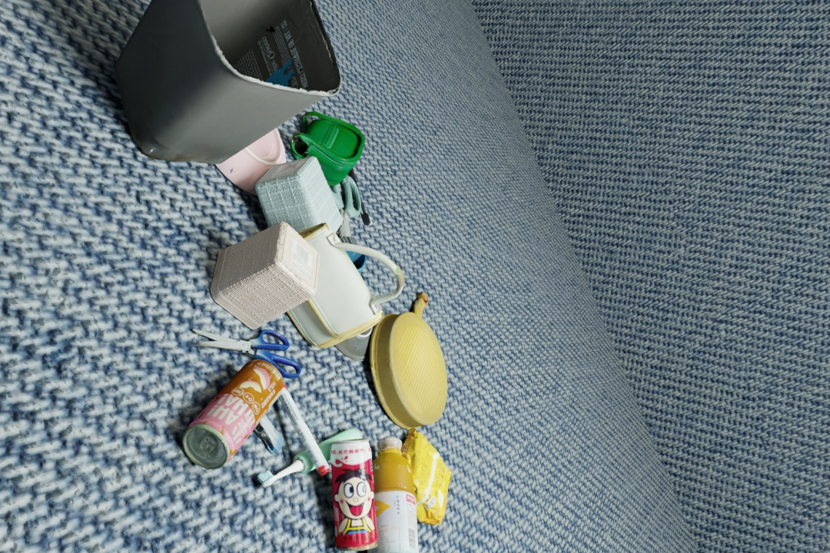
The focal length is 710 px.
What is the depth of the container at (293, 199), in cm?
103.6
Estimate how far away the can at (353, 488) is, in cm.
89.9
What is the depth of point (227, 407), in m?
0.77
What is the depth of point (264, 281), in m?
0.87
